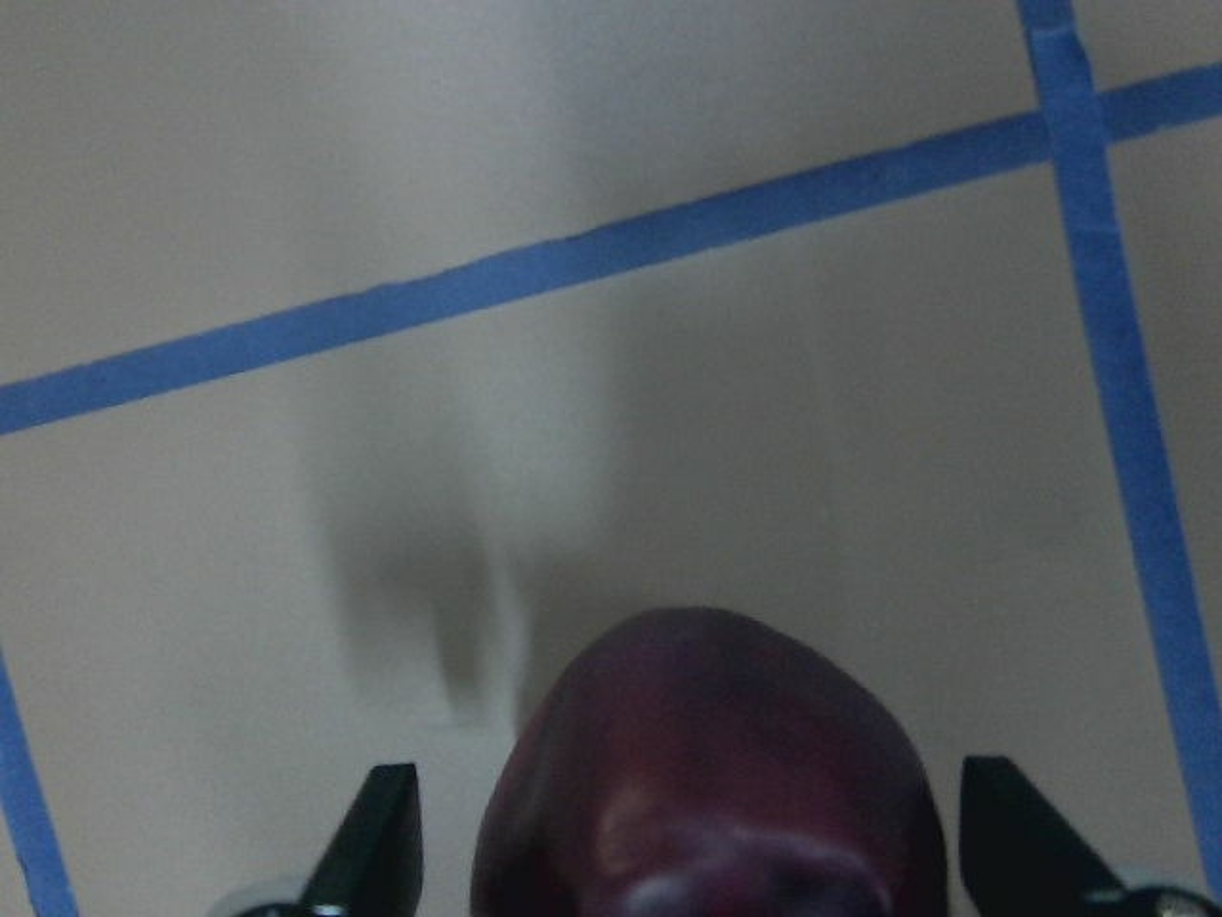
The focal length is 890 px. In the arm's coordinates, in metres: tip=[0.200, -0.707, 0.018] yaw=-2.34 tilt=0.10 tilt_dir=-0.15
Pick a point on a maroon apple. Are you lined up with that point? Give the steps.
Maroon apple: pixel (707, 744)
Going straight down, the gripper lands at: (684, 779)
Offset right in the picture: about 0.003 m
Offset up in the picture: about 0.013 m
Picture right, in the arm's axes = (cos(yaw), sin(yaw)) = (cos(-2.34), sin(-2.34)) = (-0.696, -0.718)
Picture up, in the arm's axes = (-sin(yaw), cos(yaw)) = (0.718, -0.696)
Move = offset right * picture right + offset up * picture up = 0.003 * (-0.696, -0.718) + 0.013 * (0.718, -0.696) = (0.007, -0.011) m
Target = tip + move = (0.200, -0.707) + (0.007, -0.011) = (0.207, -0.718) m
Length of the move = sqrt(0.007^2 + (-0.011)^2) = 0.013 m
Lined up (within 0.02 m)? 0.013 < 0.02, so yes
